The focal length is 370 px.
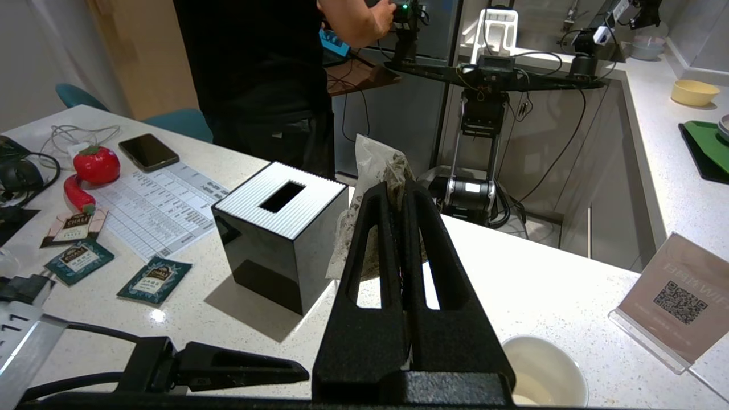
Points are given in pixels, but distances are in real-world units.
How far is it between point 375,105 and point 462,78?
566mm

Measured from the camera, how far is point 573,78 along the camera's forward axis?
4.171ft

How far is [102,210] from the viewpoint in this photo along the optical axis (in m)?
0.705

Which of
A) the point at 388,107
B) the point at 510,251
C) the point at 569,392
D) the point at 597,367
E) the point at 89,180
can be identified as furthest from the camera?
the point at 388,107

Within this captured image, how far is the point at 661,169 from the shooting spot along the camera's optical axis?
81.9 centimetres

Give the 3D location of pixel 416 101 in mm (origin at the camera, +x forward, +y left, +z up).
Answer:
(1653, -248, 504)

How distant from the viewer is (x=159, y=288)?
1.827 ft

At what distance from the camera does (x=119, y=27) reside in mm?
1735

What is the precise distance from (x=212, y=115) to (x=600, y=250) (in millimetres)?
1180

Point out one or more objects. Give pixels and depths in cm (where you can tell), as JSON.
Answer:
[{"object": "red toy", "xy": [96, 164], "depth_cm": 74.6}, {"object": "tea bag", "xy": [373, 157]}, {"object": "black tissue box", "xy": [279, 240], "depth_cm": 44.1}, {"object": "cup", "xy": [544, 369], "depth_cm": 38.7}]

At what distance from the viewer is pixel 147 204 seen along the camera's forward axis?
0.723 m

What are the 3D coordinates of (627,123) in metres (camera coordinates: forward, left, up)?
(1.144, -0.855, 0.282)

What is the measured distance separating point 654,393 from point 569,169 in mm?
1336

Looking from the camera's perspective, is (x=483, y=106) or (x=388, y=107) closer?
(x=483, y=106)

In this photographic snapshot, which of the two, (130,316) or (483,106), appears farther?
(483,106)

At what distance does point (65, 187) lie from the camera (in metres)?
0.725

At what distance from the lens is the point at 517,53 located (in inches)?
55.51

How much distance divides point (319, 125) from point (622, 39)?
57.98 inches
